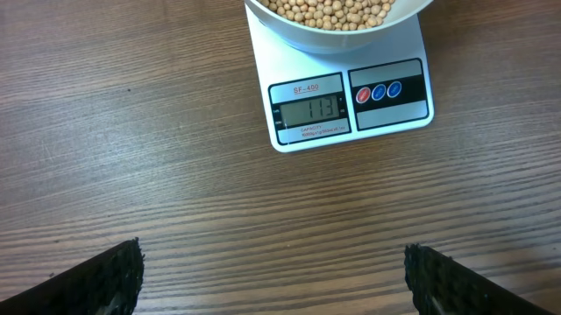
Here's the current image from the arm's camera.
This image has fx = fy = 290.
| the white scale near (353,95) offset from fingertips along pointing direction | 185 mm |
| the bowl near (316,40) forward separation from fingertips along the gripper's pointing direction | 135 mm |
| hand lateral shift for the bowl | right 24 mm |
| Up/down to aim the gripper at the bowl (camera frame) | up |
